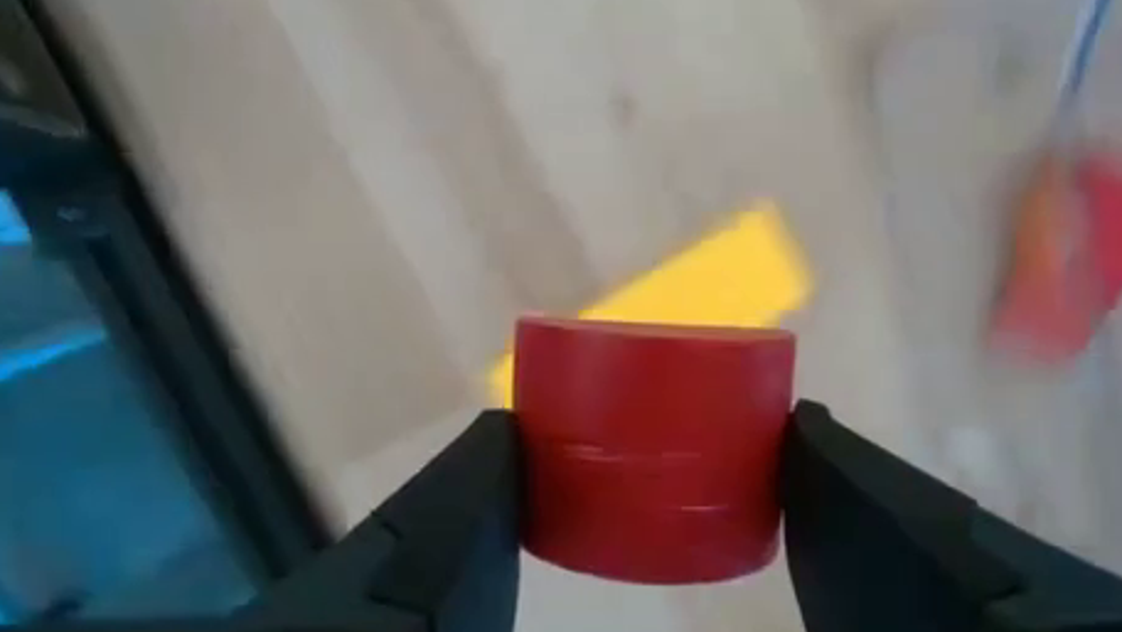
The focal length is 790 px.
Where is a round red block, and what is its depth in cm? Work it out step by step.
Location: (650, 402)
Opposite edges: (643, 580), (656, 325)
Size in the image = sqrt((656 - 643)^2 + (580 - 325)^2) = 255 px
True size: about 3.0 cm
Depth = focal length * true size / size in the image = 790 * 3.0 / 255 = 9.3 cm
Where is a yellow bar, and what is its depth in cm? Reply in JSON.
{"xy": [734, 281], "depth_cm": 21.6}
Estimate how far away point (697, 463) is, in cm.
9.2
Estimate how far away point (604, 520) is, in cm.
9.2
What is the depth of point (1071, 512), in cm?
24.6
